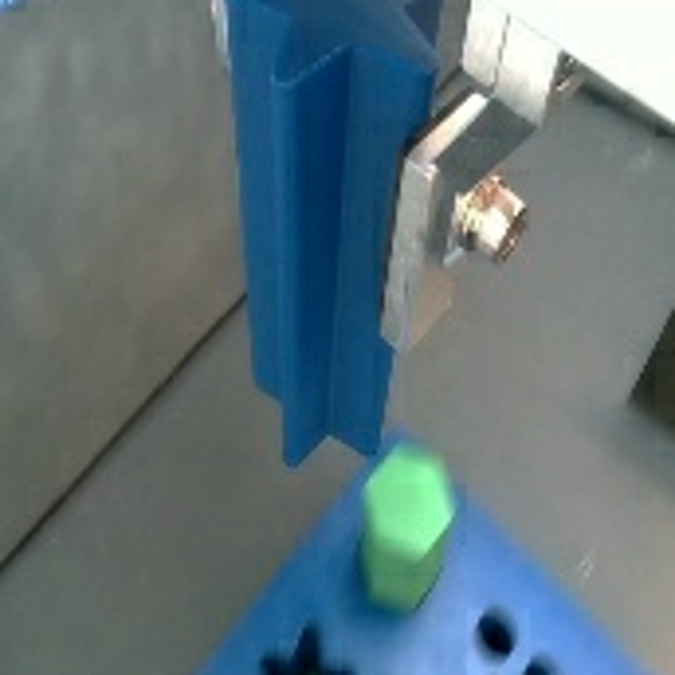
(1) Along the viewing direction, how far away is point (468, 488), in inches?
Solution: Point (468, 488) sits about 15.7 inches away.
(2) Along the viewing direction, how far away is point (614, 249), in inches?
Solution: Point (614, 249) sits about 19.8 inches away.
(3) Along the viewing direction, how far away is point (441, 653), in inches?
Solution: Point (441, 653) sits about 11.8 inches away.
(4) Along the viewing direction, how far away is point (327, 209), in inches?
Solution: Point (327, 209) sits about 5.5 inches away.
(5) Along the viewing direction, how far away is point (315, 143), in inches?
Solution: Point (315, 143) sits about 5.0 inches away.
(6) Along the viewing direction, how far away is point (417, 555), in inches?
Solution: Point (417, 555) sits about 10.7 inches away.
